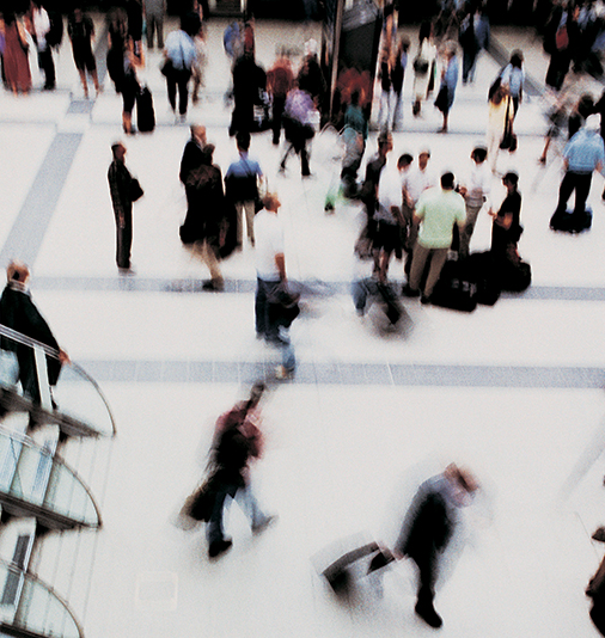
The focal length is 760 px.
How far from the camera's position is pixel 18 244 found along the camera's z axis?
8.57 m

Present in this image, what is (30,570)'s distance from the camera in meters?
4.84

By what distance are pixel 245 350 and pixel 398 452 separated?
1.85m

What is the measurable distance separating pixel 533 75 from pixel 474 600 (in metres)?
12.5

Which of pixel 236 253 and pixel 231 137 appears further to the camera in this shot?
pixel 231 137

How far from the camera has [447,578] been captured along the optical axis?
460 cm

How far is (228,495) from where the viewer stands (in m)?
4.74

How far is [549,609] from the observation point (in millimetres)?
4774

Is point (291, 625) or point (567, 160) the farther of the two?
point (567, 160)

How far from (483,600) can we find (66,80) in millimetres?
11722

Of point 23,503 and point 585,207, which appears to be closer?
point 23,503

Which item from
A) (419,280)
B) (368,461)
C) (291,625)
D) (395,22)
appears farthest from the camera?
(395,22)

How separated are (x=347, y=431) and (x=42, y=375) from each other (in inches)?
93.4

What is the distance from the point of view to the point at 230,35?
1229cm

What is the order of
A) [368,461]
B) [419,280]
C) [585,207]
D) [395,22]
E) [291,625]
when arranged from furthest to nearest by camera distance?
1. [395,22]
2. [585,207]
3. [419,280]
4. [368,461]
5. [291,625]

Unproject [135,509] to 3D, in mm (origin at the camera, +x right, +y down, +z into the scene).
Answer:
(-1168, 1338, 5334)

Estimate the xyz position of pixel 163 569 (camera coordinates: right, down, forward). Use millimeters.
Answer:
(-905, 1629, 4926)

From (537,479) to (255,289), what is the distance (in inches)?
139

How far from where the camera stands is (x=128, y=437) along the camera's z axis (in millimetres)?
5945

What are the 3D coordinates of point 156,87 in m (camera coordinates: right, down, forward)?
(-2.51, -3.96, 13.36)

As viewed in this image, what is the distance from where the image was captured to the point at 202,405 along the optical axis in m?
6.32

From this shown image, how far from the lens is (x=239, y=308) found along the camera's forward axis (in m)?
7.63

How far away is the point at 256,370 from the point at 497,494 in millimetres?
2357
